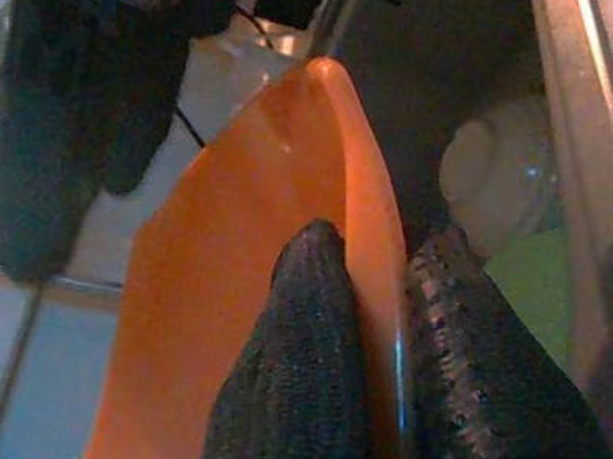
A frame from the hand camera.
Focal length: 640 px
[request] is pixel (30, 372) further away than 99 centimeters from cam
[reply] no
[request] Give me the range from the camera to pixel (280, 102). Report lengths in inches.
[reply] The depth is 5.7 inches.
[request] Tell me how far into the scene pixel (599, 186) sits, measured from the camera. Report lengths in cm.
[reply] The depth is 16.8 centimeters.
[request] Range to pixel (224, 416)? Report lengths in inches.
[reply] 2.6 inches from the camera.
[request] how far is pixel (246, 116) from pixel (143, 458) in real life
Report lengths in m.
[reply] 0.127 meters or so.
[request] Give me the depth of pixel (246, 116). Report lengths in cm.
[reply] It's roughly 15.9 centimeters from the lens.
